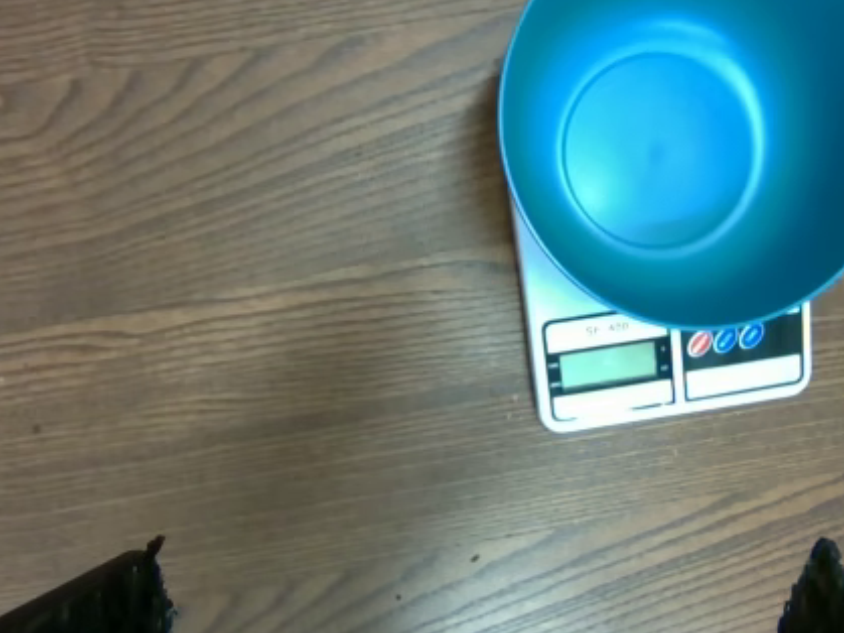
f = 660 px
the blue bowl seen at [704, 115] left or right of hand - Right.
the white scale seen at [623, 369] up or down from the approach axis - Down.
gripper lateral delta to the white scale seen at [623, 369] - Right by 7.1 cm.
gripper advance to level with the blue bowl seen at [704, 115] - 27.1 cm.
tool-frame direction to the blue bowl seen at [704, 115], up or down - Up.
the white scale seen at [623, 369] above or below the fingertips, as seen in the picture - Above.
